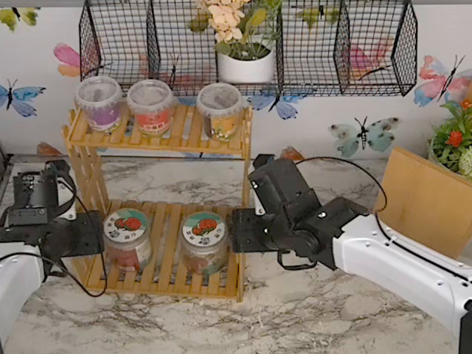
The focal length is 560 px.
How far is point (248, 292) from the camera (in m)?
1.021
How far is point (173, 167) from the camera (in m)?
1.231
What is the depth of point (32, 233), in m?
0.665
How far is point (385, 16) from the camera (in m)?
0.970
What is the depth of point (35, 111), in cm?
118.0
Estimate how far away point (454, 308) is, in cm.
53.2
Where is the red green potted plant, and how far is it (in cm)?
(464, 145), 93.8 cm
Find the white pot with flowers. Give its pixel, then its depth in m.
(240, 15), 0.837 m
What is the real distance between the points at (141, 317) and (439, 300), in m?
0.583
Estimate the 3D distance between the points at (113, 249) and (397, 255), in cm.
54.8
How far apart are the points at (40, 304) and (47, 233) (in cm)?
36.9
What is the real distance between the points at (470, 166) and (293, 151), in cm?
41.7
